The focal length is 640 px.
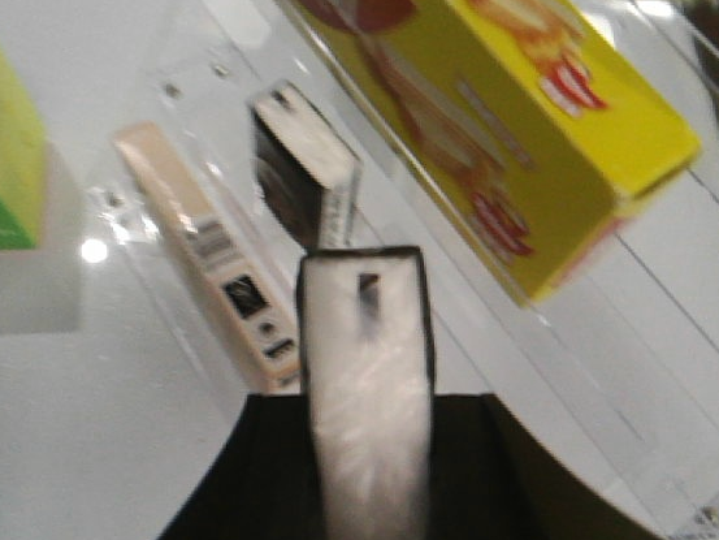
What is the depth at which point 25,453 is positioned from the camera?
0.35 meters

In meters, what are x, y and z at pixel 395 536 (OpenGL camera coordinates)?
(0.005, -0.038, -0.092)

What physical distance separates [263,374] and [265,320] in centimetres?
2.6

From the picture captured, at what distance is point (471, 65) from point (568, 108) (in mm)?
36

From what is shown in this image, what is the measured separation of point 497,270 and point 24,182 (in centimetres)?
28.4

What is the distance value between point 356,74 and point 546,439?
252 mm

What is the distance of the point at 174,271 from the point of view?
0.40m

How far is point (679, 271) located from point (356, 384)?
1.426 ft

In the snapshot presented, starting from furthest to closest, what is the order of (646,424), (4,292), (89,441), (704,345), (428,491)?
(704,345) → (646,424) → (4,292) → (89,441) → (428,491)

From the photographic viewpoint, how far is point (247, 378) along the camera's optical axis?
0.36 metres

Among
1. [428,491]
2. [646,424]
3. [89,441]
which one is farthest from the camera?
[646,424]

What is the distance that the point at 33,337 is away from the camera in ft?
1.23

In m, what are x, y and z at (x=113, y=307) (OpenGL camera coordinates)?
(-0.149, -0.023, -0.391)

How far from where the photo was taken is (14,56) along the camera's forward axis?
453 millimetres

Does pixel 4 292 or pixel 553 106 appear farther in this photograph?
pixel 4 292

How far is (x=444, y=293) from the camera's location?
1.403ft

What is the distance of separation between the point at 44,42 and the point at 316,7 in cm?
28.1

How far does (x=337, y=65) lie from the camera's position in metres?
0.29

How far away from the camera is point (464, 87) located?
0.723 feet

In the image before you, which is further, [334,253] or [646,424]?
[646,424]

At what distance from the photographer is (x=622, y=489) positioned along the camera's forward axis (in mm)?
392

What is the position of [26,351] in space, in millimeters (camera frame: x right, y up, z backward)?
(-192, -47, -373)

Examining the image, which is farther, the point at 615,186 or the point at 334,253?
the point at 615,186
